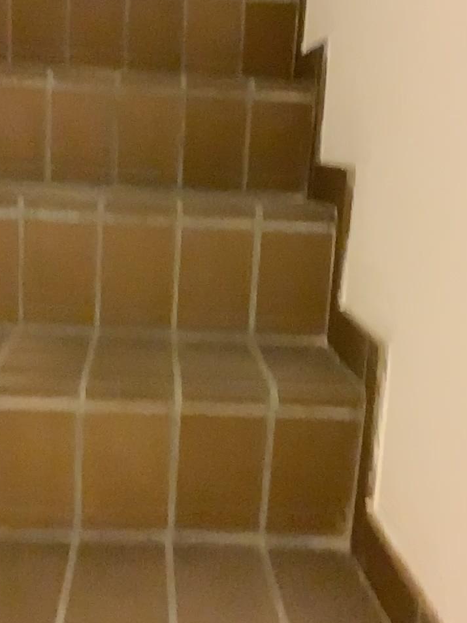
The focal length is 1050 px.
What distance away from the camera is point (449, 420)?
0.90 meters

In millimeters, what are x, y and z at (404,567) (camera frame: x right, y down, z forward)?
(161, 241, 1008)

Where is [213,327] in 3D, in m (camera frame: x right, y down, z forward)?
(-0.03, 0.02, 1.41)

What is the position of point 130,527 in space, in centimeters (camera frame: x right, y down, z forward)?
(-12, 24, 119)

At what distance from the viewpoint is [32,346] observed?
4.04ft

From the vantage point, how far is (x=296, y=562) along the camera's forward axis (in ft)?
3.71

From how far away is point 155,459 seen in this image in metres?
1.17

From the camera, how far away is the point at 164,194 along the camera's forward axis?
1.52 metres

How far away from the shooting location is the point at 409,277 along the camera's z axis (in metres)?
1.05

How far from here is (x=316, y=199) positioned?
144 cm

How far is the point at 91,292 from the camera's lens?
1.40 m

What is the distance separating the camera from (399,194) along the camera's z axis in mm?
1110
